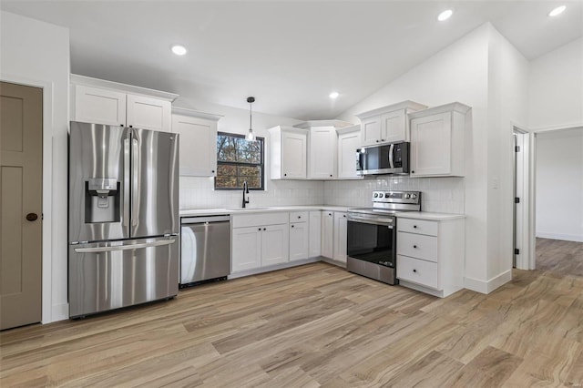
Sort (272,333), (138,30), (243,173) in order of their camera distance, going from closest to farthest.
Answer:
(272,333)
(138,30)
(243,173)

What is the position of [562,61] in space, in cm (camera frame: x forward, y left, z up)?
(395, -373, 182)

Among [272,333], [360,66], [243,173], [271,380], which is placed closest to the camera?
[271,380]

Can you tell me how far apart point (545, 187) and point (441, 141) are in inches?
214

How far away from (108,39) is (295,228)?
318 centimetres

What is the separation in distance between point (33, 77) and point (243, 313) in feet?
9.34

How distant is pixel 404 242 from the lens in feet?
11.4

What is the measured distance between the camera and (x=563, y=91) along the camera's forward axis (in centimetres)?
394

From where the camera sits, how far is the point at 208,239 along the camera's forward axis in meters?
3.53

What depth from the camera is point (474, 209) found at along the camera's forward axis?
3.44 m

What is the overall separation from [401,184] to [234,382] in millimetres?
3391

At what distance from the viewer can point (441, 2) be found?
9.72ft

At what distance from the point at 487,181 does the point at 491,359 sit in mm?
2051

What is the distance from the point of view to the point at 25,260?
250cm

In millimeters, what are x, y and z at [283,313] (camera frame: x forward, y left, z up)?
(2775, 75, -1159)

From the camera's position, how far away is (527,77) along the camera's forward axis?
420cm

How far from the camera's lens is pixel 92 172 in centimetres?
265

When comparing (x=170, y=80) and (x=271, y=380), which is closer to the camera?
(x=271, y=380)

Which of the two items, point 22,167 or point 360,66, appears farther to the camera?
point 360,66

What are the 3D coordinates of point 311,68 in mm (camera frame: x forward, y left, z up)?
(3879, -265, 1693)

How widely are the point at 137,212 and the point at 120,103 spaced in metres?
1.22

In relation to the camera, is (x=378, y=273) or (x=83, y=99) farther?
(x=378, y=273)

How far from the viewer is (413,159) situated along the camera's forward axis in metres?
3.70
